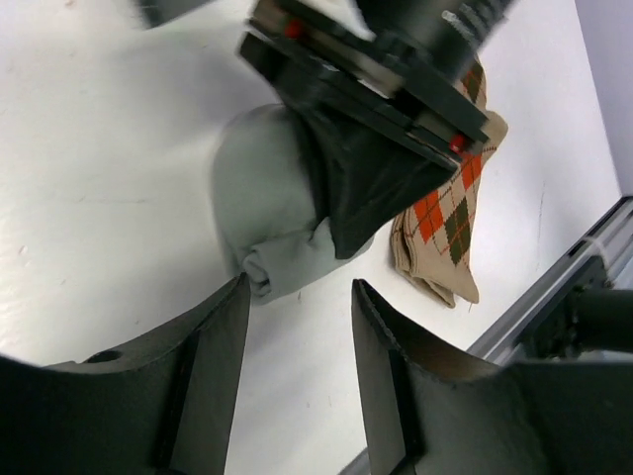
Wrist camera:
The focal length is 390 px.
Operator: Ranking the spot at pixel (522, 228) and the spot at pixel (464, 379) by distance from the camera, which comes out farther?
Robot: spot at pixel (522, 228)
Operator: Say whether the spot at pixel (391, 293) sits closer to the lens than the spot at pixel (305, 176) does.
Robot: No
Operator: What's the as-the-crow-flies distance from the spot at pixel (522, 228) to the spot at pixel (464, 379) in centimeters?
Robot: 39
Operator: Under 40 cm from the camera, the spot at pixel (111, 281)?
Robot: Yes
